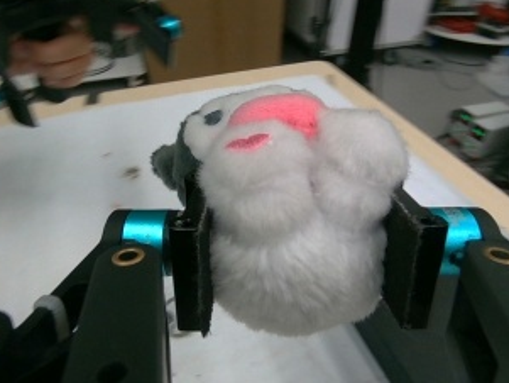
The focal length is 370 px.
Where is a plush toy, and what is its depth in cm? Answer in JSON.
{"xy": [300, 163], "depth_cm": 8.2}
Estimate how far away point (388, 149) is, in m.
0.083
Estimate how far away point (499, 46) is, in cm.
250.8
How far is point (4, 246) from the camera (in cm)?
34.4
